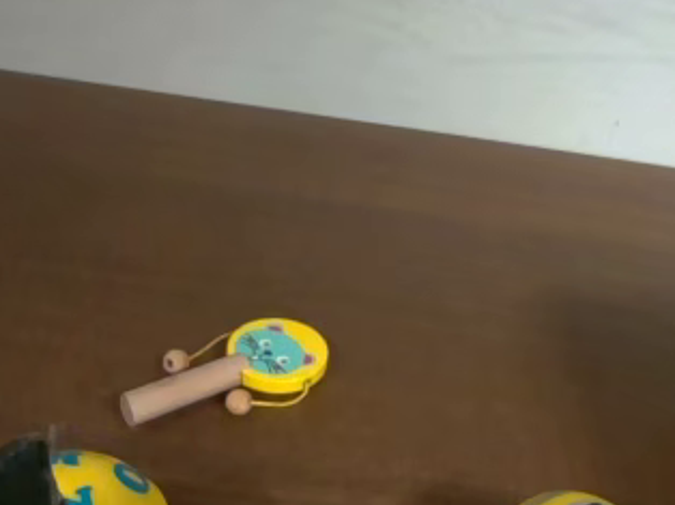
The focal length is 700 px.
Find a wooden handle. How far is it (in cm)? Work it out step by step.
Pixel: (168, 394)
Endpoints: (124, 411), (248, 363)
Apparent size = sqrt((248 - 124)^2 + (411 - 363)^2) = 133 px
Physical size: about 5.8 cm
Depth = focal length * physical size / apparent size = 700 * 5.8 / 133 = 30.5 cm
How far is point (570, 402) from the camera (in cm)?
35.3
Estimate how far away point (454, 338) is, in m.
0.386
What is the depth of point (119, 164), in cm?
50.7
